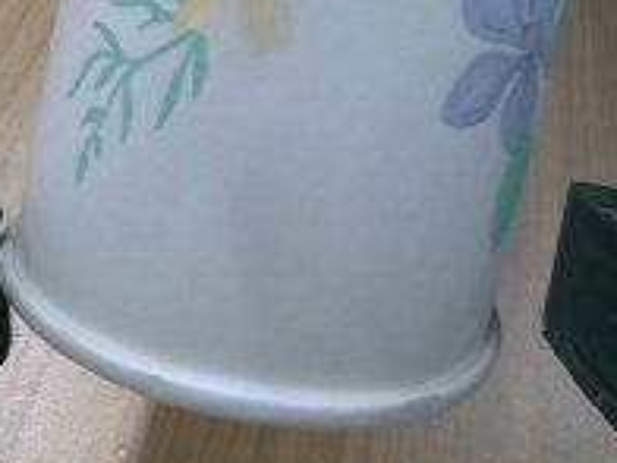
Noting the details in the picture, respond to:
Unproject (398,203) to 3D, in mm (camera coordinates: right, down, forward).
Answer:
(9, -3, 71)

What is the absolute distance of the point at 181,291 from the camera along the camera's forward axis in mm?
71

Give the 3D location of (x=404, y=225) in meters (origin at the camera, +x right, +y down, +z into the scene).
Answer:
(0.010, -0.001, 0.072)

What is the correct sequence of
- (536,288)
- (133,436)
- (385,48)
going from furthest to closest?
(536,288) → (133,436) → (385,48)

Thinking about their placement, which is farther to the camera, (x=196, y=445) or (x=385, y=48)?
(x=196, y=445)

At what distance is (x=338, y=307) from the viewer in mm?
72

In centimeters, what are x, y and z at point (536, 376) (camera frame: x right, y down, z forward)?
(5.1, 3.3, 16.0)

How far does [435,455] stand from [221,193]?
10.0cm

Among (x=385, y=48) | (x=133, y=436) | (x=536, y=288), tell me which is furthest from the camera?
(x=536, y=288)

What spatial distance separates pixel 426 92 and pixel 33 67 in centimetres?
15.1

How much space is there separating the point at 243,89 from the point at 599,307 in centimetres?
6.0

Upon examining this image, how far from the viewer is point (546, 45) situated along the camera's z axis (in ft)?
0.252

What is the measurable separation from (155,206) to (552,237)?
0.442ft

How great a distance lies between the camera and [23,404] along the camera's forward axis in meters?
0.139

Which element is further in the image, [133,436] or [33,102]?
[33,102]

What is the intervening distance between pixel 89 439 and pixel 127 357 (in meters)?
0.077

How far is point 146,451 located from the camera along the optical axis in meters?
0.139

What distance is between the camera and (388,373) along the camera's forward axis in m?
0.075

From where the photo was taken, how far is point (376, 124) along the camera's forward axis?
0.224ft

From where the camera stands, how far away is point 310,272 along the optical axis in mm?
70

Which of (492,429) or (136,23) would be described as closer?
(136,23)

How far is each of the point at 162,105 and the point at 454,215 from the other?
33mm

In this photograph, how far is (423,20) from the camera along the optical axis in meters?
0.067
